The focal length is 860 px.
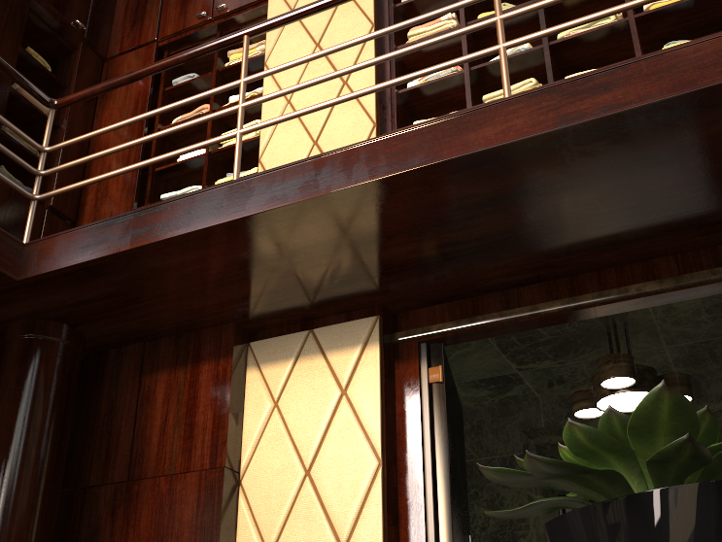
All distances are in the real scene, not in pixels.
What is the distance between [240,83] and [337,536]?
1684 millimetres

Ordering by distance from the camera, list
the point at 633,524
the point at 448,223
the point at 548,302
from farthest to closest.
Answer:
1. the point at 548,302
2. the point at 448,223
3. the point at 633,524

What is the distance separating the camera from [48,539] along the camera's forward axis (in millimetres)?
3199

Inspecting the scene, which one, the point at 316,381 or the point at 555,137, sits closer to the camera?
the point at 555,137

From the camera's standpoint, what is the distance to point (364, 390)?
10.6 feet

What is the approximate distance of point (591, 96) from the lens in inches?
96.7

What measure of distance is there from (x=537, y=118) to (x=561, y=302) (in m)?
0.88

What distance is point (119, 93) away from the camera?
481 centimetres

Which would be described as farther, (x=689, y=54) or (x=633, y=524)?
(x=689, y=54)

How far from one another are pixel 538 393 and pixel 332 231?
2.06 m

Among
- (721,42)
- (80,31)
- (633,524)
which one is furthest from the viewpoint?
(80,31)

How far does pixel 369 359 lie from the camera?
3.27 meters

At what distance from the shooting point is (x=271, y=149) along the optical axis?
4005 mm

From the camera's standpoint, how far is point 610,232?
9.63 feet

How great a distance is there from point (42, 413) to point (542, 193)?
2077 mm

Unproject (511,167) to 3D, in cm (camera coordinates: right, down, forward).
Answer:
(45, -31, 261)

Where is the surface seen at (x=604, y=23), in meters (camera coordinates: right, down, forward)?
(1.03, -1.05, 3.70)

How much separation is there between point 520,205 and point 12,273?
1872 millimetres

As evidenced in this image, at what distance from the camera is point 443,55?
165 inches

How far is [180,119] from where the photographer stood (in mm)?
4704

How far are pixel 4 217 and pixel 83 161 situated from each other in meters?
0.87

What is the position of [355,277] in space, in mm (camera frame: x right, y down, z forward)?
(-22, 24, 3199)

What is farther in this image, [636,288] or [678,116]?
[636,288]
